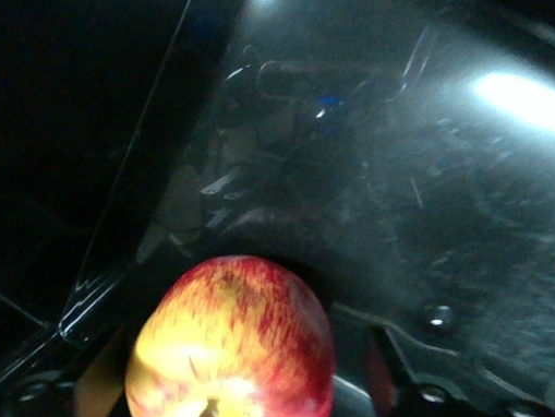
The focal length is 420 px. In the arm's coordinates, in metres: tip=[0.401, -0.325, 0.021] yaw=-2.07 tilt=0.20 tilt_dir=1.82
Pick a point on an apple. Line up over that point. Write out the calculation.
Apple: at (231, 361)
Going straight down, the gripper lands at: (246, 356)
Error right in the picture ~ 0.006 m, after correcting for the viewing angle (in raw pixels, the point is left of the landing spot)
Error up in the picture ~ 0.026 m
Picture right, in the arm's axes = (cos(yaw), sin(yaw)) = (cos(-2.07), sin(-2.07)) = (-0.479, -0.878)
Picture up, in the arm's axes = (-sin(yaw), cos(yaw)) = (0.878, -0.479)
Move = error right * picture right + error up * picture up = 0.006 * (-0.479, -0.878) + 0.026 * (0.878, -0.479) = (0.020, -0.018) m
New position = tip + move = (0.401, -0.325) + (0.020, -0.018) = (0.421, -0.343) m
Distance to move = sqrt(0.020**2 + (-0.018)**2) = 0.027 m
Already lined up (within 0.02 m)? 0.027 >= 0.02, so no
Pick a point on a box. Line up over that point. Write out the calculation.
Box: at (530, 106)
Going straight down, the gripper lands at: (246, 356)
Error right in the picture ~ 0.103 m
Error up in the picture ~ 0.093 m
Picture right, in the arm's axes = (cos(yaw), sin(yaw)) = (cos(-2.07), sin(-2.07)) = (-0.479, -0.878)
Picture up, in the arm's axes = (-sin(yaw), cos(yaw)) = (0.878, -0.479)
Move = error right * picture right + error up * picture up = 0.103 * (-0.479, -0.878) + 0.093 * (0.878, -0.479) = (0.032, -0.135) m
New position = tip + move = (0.401, -0.325) + (0.032, -0.135) = (0.433, -0.460) m
Distance to move = sqrt(0.032**2 + (-0.135)**2) = 0.139 m
Already lined up (within 0.02 m)? 0.139 >= 0.02, so no
